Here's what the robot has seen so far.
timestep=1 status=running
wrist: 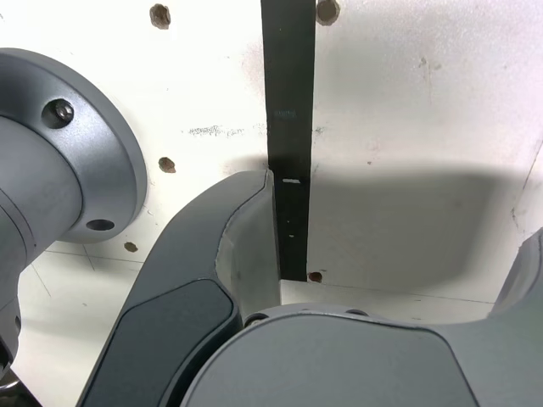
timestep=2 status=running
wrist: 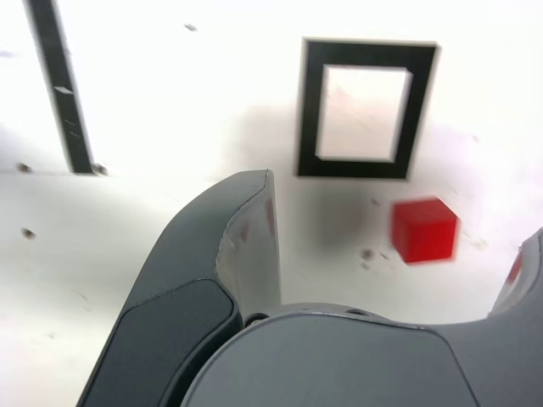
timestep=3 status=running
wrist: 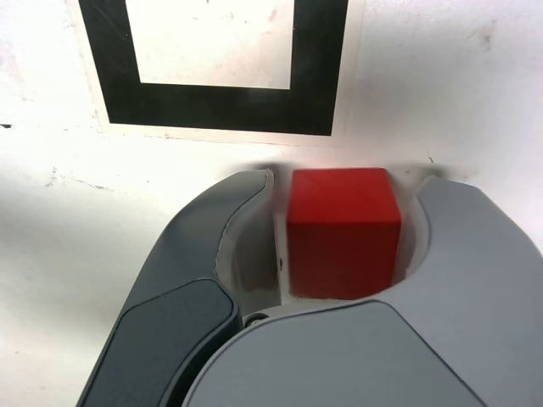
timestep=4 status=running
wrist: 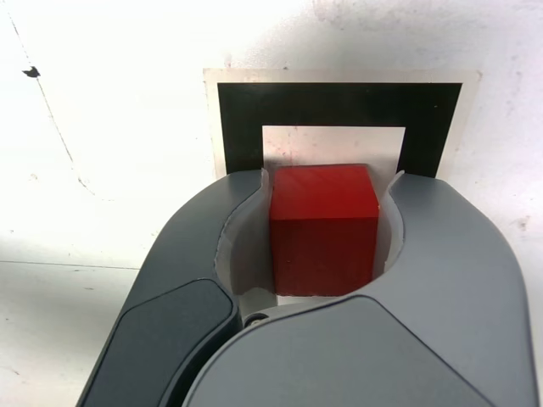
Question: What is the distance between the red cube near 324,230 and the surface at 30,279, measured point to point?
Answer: 20.7 centimeters.

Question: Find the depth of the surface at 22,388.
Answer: 30.7 centimeters.

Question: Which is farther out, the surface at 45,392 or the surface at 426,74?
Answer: The surface at 45,392.

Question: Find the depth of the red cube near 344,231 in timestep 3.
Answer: 11.7 centimeters.

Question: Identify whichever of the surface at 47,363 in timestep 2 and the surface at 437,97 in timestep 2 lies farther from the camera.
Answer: The surface at 47,363 in timestep 2.

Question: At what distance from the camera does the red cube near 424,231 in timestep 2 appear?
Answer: 25.7 centimeters.

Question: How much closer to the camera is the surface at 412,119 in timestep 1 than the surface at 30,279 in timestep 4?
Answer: 8.3 centimeters.

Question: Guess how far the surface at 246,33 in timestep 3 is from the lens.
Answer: 12.0 centimeters.

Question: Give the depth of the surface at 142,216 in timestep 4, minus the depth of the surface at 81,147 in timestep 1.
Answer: 3.1 centimeters.

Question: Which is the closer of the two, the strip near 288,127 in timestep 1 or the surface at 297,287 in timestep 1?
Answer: The strip near 288,127 in timestep 1.

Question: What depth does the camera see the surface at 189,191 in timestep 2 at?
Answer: 28.6 centimeters.

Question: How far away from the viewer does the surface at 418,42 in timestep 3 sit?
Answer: 11.6 centimeters.

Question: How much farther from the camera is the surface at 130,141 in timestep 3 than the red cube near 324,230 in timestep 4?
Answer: 3.1 centimeters.

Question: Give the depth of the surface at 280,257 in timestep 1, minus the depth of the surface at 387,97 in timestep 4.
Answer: 5.4 centimeters.

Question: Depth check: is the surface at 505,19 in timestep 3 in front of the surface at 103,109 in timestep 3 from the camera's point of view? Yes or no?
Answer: Yes.

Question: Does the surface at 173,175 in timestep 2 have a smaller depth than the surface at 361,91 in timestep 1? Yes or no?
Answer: No.

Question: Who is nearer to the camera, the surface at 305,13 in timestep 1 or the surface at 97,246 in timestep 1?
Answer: The surface at 305,13 in timestep 1.

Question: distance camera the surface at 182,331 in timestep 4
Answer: 6.5 centimeters.

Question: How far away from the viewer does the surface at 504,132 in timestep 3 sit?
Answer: 12.9 centimeters.

